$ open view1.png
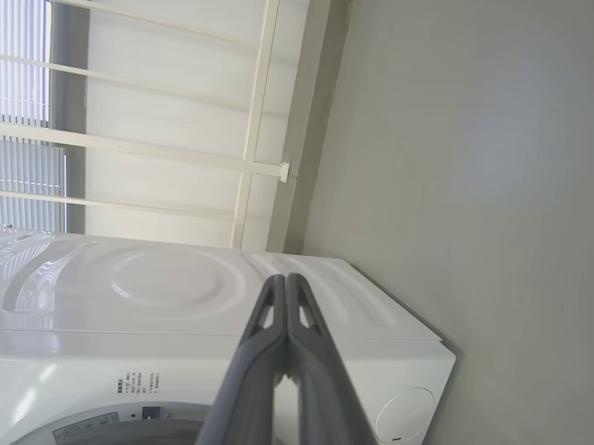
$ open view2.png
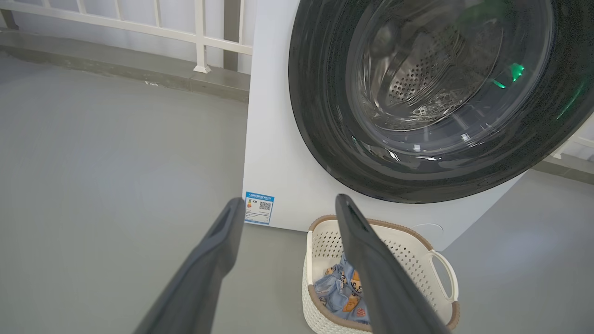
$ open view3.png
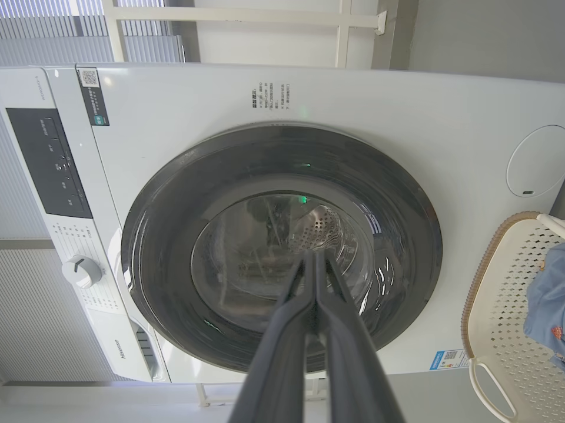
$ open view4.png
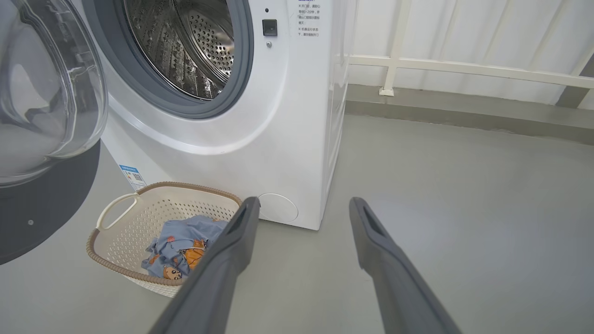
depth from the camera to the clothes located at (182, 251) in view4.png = 42.6 cm.
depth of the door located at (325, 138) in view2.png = 37.7 cm.
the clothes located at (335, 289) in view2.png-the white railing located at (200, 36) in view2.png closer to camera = The clothes.
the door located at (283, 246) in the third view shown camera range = 49.2 cm.
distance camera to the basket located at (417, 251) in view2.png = 49.0 cm.
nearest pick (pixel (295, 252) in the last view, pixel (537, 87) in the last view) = Pixel (295, 252) in the last view.
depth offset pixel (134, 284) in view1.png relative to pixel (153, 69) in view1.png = -50.9 cm.
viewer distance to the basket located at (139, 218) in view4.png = 51.3 cm.
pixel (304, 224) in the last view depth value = 53.8 cm.
